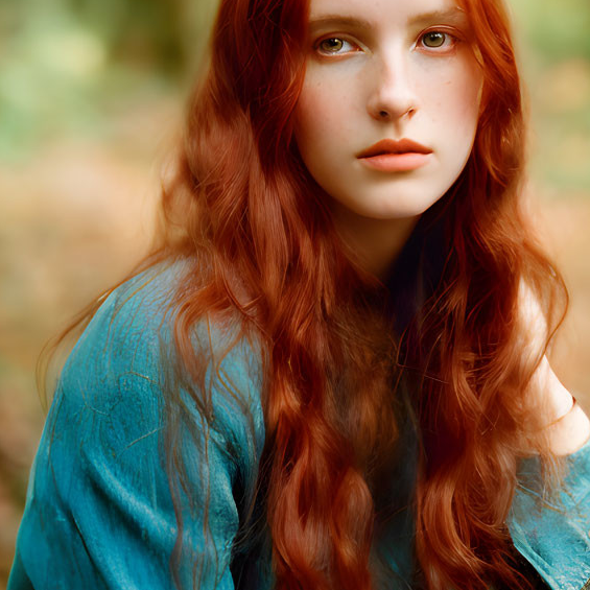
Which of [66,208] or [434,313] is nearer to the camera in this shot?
[434,313]

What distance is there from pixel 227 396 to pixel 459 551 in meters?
0.41

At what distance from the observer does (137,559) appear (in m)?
1.30

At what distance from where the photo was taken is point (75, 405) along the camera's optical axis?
1.35m

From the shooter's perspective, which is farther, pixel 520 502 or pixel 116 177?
pixel 116 177

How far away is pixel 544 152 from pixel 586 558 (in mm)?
2704

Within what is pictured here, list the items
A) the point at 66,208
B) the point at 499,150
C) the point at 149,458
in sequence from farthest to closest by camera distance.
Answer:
the point at 66,208 → the point at 499,150 → the point at 149,458

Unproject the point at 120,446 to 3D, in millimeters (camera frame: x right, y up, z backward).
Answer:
(-204, -177, -1311)

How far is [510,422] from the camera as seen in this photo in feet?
5.00

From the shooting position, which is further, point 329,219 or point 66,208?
point 66,208

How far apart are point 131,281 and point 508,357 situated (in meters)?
0.54

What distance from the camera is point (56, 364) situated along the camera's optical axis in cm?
358

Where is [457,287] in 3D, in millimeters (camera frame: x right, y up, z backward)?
(239, 10, -1568)

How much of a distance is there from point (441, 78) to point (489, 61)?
9 centimetres

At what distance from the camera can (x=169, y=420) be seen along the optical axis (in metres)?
1.31

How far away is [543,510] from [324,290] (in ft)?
1.45

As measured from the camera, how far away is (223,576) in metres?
1.34

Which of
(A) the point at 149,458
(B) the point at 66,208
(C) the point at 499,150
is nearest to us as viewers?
(A) the point at 149,458

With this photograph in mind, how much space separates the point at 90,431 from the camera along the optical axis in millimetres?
1326

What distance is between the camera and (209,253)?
4.67 ft

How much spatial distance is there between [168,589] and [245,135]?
0.58 m

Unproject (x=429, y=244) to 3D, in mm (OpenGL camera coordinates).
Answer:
(205, 76, -1626)

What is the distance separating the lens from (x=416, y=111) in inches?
54.4
